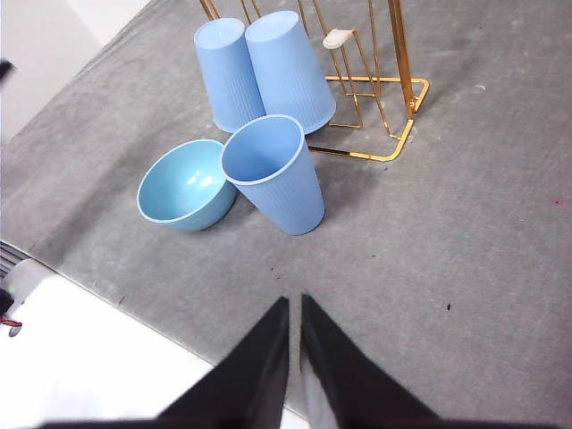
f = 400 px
The distance from the camera to pixel x=60, y=278 exceeds that to pixel x=477, y=280 by 7.3 inches.
Pixel x=158, y=191 appears at a camera distance of 19.3 inches.
Pixel x=26, y=350 has a depth from the camera of 18.4 inches.
